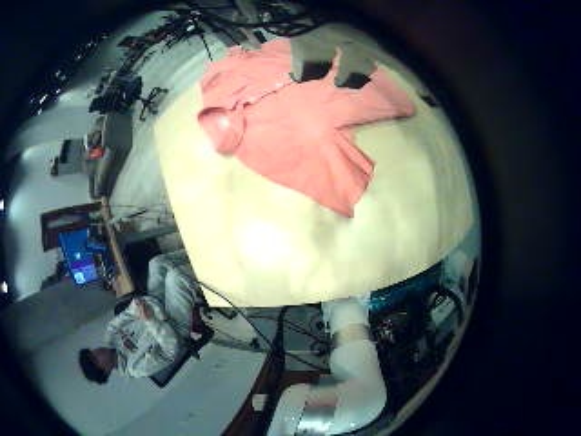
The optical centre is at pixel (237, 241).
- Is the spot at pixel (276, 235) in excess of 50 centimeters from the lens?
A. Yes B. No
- B. No
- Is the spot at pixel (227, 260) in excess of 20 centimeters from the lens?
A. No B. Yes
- B. Yes
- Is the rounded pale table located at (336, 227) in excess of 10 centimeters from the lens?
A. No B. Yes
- B. Yes
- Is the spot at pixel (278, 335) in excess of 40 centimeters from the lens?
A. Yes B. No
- B. No
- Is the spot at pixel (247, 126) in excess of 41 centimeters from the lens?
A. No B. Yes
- A. No
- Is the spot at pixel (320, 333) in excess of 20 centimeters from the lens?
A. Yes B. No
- A. Yes
